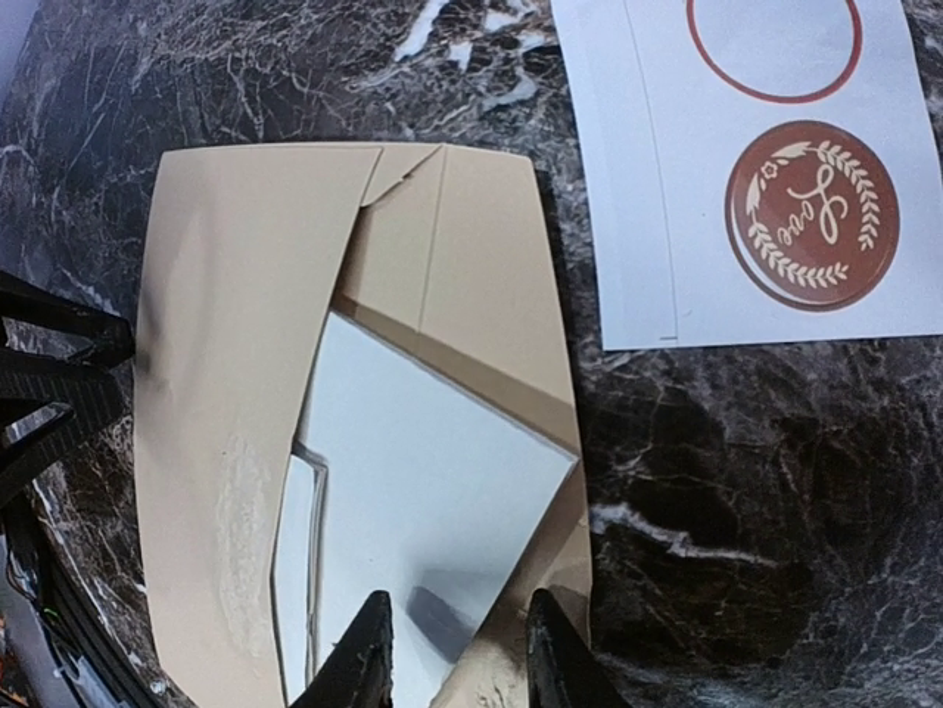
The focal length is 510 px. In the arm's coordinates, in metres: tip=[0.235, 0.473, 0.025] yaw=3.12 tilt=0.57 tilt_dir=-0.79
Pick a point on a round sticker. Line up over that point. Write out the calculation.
Round sticker: pixel (814, 217)
Going straight down, the gripper lands at: (468, 601)
Gap right in the image: about 0.063 m
Gap up in the image: about 0.076 m
Image right, in the arm's axes = (cos(yaw), sin(yaw)) = (cos(3.12), sin(3.12)) = (-1.000, 0.022)
Image up, in the arm's axes = (-sin(yaw), cos(yaw)) = (-0.022, -1.000)
Move = gap right * image right + gap up * image up = 0.063 * (-1.000, 0.022) + 0.076 * (-0.022, -1.000) = (-0.065, -0.075) m
Goal = tip + move = (0.235, 0.473) + (-0.065, -0.075) = (0.170, 0.398) m
Distance to move = sqrt((-0.065)^2 + (-0.075)^2) = 0.099 m
Lined up to begin with (within 0.02 m)? 0.099 >= 0.02, so no
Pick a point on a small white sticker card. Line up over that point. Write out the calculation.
Small white sticker card: pixel (761, 158)
Going straight down, the gripper lands at: (468, 601)
Gap right in the image: about 0.054 m
Gap up in the image: about 0.086 m
Image right, in the arm's axes = (cos(yaw), sin(yaw)) = (cos(3.12), sin(3.12)) = (-1.000, 0.022)
Image up, in the arm's axes = (-sin(yaw), cos(yaw)) = (-0.022, -1.000)
Move = gap right * image right + gap up * image up = 0.054 * (-1.000, 0.022) + 0.086 * (-0.022, -1.000) = (-0.056, -0.085) m
Goal = tip + move = (0.235, 0.473) + (-0.056, -0.085) = (0.179, 0.388) m
Distance to move = sqrt((-0.056)^2 + (-0.085)^2) = 0.102 m
Lined up to begin with (within 0.02 m)? 0.102 >= 0.02, so no
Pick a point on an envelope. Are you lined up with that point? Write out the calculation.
Envelope: pixel (417, 239)
Going straight down, the gripper lands at: (468, 601)
Gap right in the image: about -0.013 m
Gap up in the image: about 0.075 m
Image right, in the arm's axes = (cos(yaw), sin(yaw)) = (cos(3.12), sin(3.12)) = (-1.000, 0.022)
Image up, in the arm's axes = (-sin(yaw), cos(yaw)) = (-0.022, -1.000)
Move = gap right * image right + gap up * image up = -0.013 * (-1.000, 0.022) + 0.075 * (-0.022, -1.000) = (0.011, -0.075) m
Goal = tip + move = (0.235, 0.473) + (0.011, -0.075) = (0.246, 0.398) m
Distance to move = sqrt(0.011^2 + (-0.075)^2) = 0.076 m
Lined up (within 0.02 m)? 0.076 >= 0.02, so no
